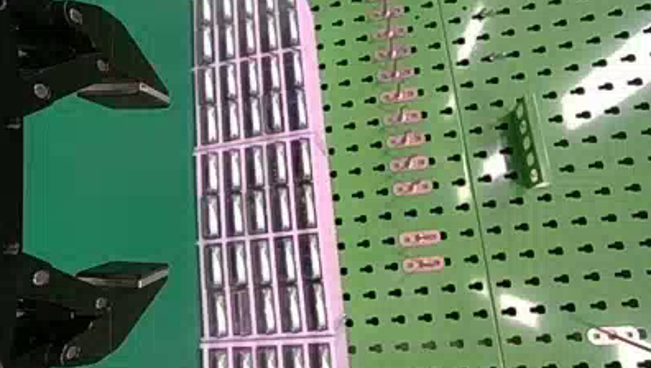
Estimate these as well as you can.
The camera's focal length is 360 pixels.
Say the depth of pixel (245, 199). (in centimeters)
60.5 cm.
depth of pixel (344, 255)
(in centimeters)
71.4 cm.
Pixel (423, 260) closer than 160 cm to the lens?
Yes.
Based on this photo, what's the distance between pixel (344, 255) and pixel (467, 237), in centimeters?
24.0 cm.
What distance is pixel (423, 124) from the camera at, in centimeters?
73.2 cm.
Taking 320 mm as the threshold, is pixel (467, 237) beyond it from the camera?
Yes.
